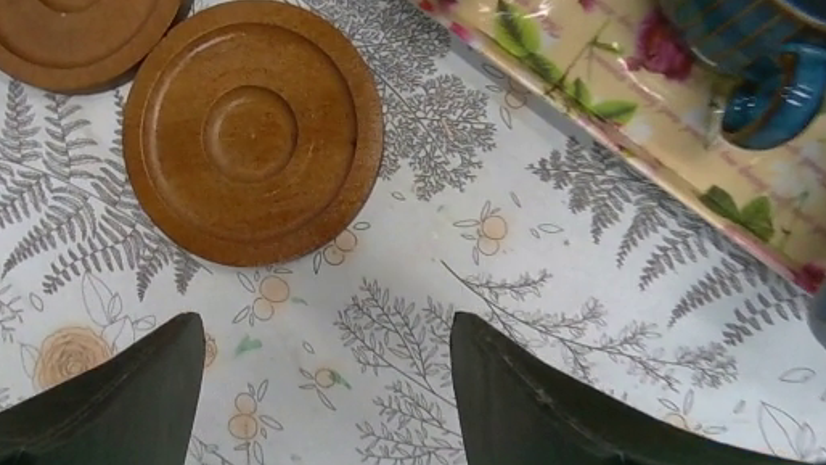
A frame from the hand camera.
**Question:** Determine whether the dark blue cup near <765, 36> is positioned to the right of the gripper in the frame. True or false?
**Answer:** True

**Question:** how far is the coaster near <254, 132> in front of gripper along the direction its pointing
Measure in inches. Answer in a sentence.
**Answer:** Ignoring sideways offset, the coaster near <254, 132> is ahead of the fingertips along the gripper's pointing direction by 5.0 in.

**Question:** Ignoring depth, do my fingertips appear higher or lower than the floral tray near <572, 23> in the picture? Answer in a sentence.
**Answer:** In the picture, the fingertips appear lower than the floral tray near <572, 23>.

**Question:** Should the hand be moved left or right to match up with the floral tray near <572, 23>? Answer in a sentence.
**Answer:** For alignment with the floral tray near <572, 23>, the direction of travel is right.

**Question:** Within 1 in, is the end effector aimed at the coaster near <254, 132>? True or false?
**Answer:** False

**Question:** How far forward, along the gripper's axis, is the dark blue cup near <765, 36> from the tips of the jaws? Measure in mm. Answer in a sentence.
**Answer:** The forward offset of the dark blue cup near <765, 36> from the gripper's fingertips along the approach axis is 90 mm.

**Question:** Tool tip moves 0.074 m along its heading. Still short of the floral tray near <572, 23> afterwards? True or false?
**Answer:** True

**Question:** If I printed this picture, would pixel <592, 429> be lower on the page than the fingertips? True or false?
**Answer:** True.

